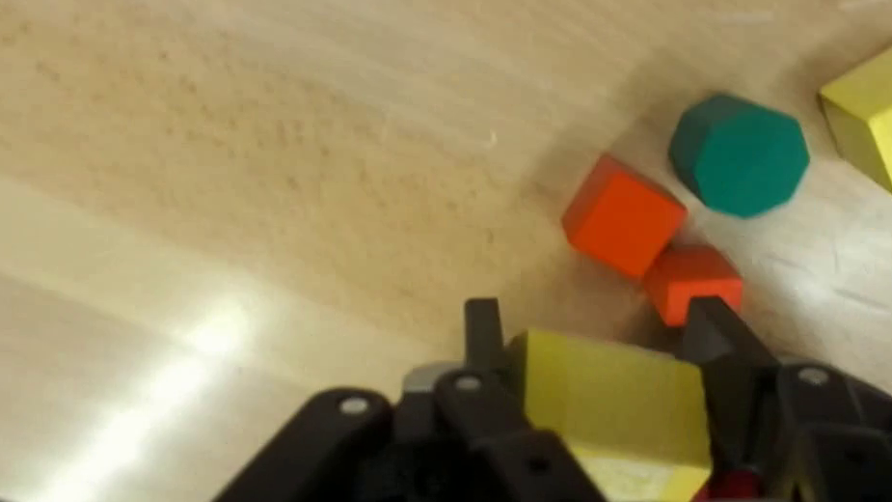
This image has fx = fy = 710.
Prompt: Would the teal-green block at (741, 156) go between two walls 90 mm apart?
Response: Yep

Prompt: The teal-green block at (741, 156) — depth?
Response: 23.9 cm

